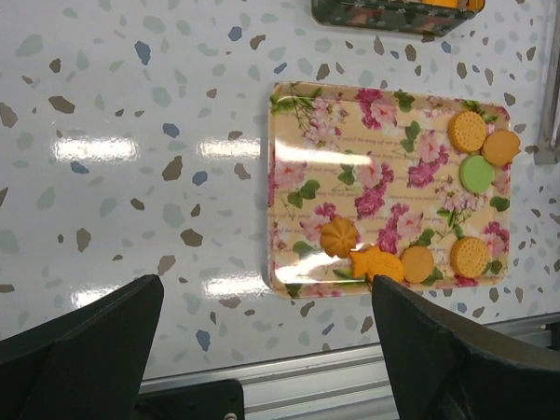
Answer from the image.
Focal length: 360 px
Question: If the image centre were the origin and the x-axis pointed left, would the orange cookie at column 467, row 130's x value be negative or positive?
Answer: negative

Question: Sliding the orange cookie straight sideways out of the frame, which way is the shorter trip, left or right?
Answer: right

